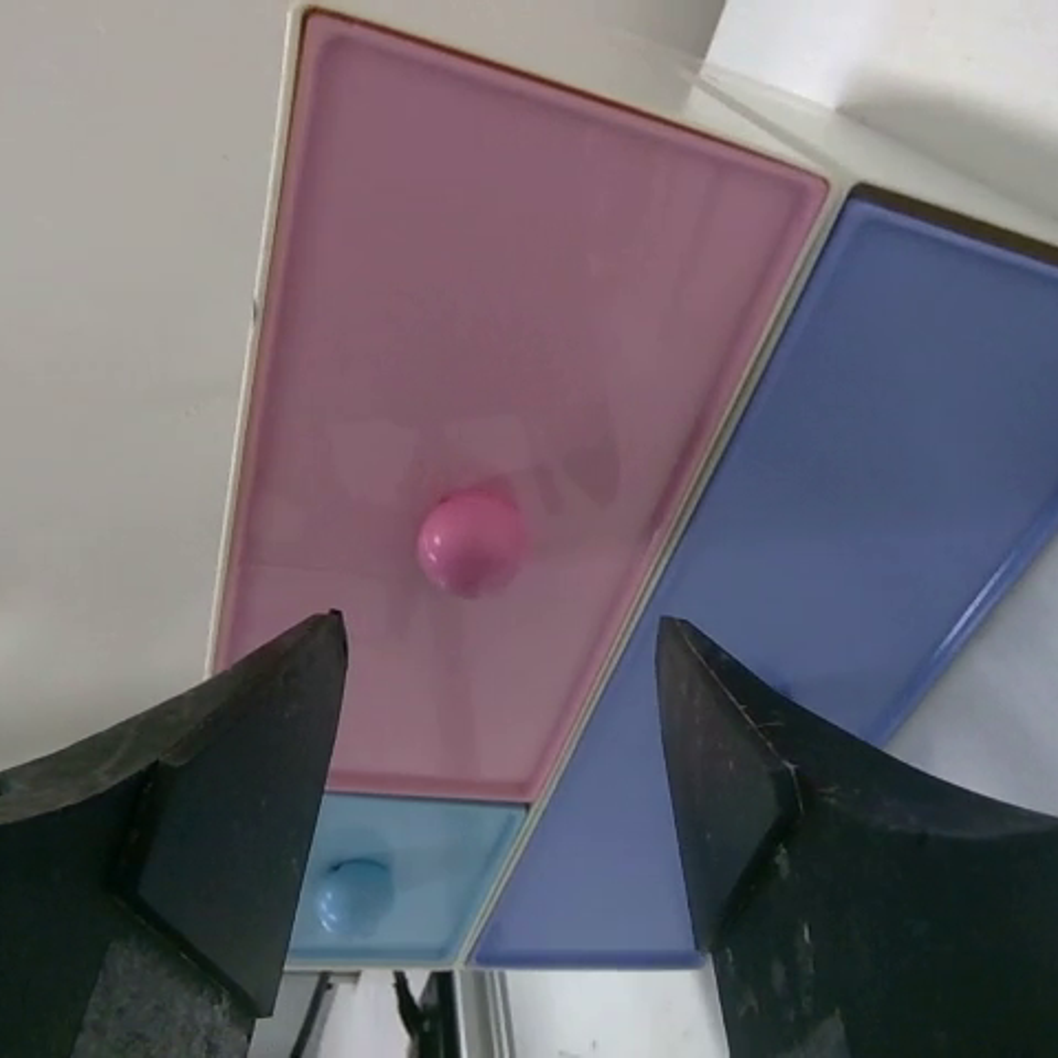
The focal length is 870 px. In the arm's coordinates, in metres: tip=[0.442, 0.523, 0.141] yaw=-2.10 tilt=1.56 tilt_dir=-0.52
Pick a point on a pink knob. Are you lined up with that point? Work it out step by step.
Pink knob: at (474, 530)
Going straight down, the gripper lands at: (1009, 734)
Offset right in the picture ≈ 0.012 m (as if seen from straight overhead; perspective puts the point's pixel left of the landing spot)
Offset up in the picture ≈ 0.012 m
Picture right, in the arm's axes = (cos(yaw), sin(yaw)) = (cos(-2.10), sin(-2.10)) = (-0.505, -0.863)
Picture up, in the arm's axes = (-sin(yaw), cos(yaw)) = (0.863, -0.505)
Move = offset right · picture right + offset up · picture up = 0.012 · (-0.505, -0.863) + 0.012 · (0.863, -0.505) = (0.004, -0.016) m
Target = tip + move = (0.442, 0.523) + (0.004, -0.016) = (0.446, 0.507) m
Length of the move = √(0.004² + (-0.016)²) = 0.016 m
Lined up (within 0.02 m)? 0.016 < 0.02, so yes
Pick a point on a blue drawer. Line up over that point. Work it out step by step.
Blue drawer: at (955, 384)
Going straight down, the gripper lands at: (1009, 734)
Offset right in the picture ≈ 0.052 m (as if seen from straight overhead; perspective puts the point's pixel left of the landing spot)
Offset up in the picture ≈ 0.036 m
Picture right, in the arm's axes = (cos(yaw), sin(yaw)) = (cos(-2.10), sin(-2.10)) = (-0.505, -0.863)
Picture up, in the arm's axes = (-sin(yaw), cos(yaw)) = (0.863, -0.505)
Move = offset right · picture right + offset up · picture up = 0.052 · (-0.505, -0.863) + 0.036 · (0.863, -0.505) = (0.005, -0.063) m
Target = tip + move = (0.442, 0.523) + (0.005, -0.063) = (0.447, 0.460) m
Length of the move = √(0.005² + (-0.063)²) = 0.063 m
Lined up already (within 0.02 m)? 0.063 ≥ 0.02, so no
